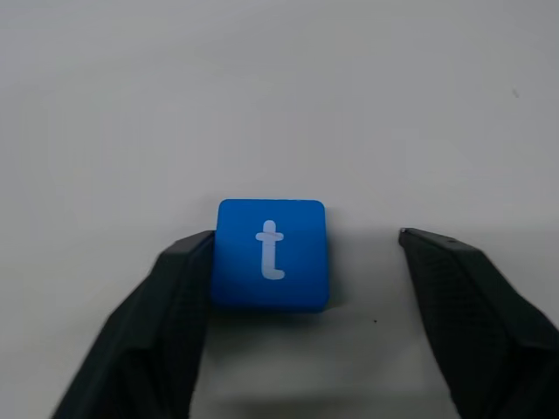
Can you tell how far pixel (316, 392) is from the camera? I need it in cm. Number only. 8.7
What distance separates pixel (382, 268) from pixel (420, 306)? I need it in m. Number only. 0.019
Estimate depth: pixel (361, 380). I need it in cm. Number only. 8.8
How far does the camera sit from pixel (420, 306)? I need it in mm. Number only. 85
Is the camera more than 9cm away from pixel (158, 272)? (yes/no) No.
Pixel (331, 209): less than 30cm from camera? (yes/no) Yes.
